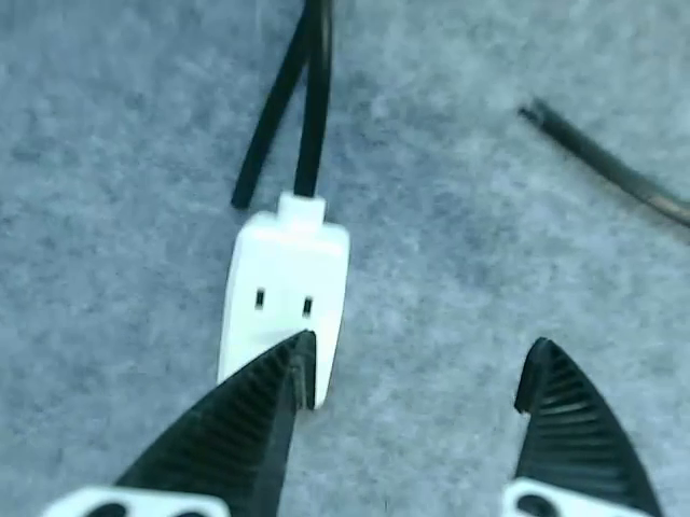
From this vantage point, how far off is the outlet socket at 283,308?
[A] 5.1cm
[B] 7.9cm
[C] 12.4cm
[C]
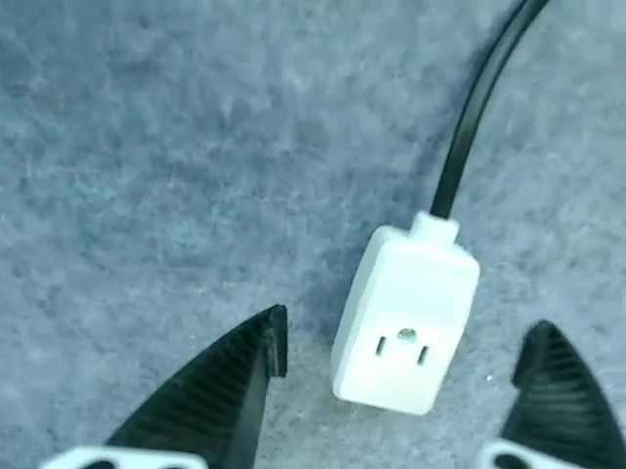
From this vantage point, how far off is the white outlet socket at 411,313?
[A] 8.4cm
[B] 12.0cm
[B]
